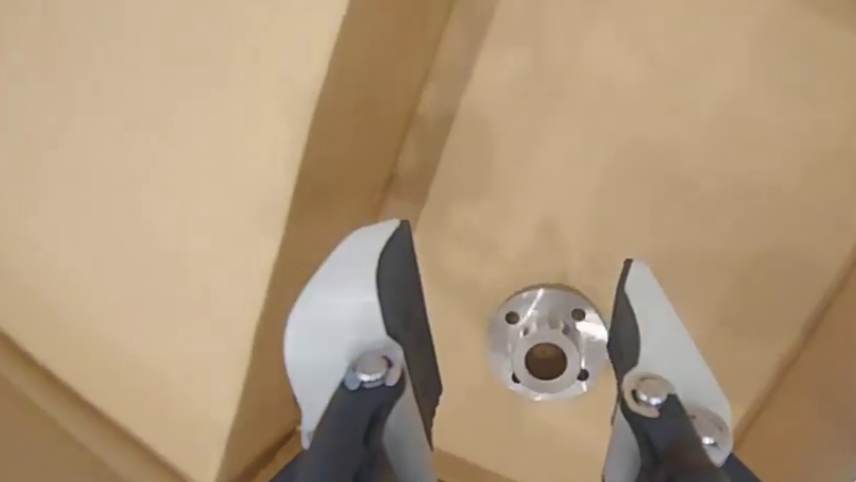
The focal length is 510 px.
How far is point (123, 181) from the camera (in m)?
0.182
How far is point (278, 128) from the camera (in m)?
0.158
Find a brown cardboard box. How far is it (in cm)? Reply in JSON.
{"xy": [746, 2], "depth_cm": 19.1}
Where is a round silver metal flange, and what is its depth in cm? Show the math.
Location: (545, 339)
Endpoints: (547, 285), (547, 399)
Size in pixels = 399 − 285 = 114 px
Real size ≈ 5.2 cm
Distance = focal length × real size / size in pixels = 510 × 5.2 / 114 = 23.3 cm
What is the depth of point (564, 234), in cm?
22.1
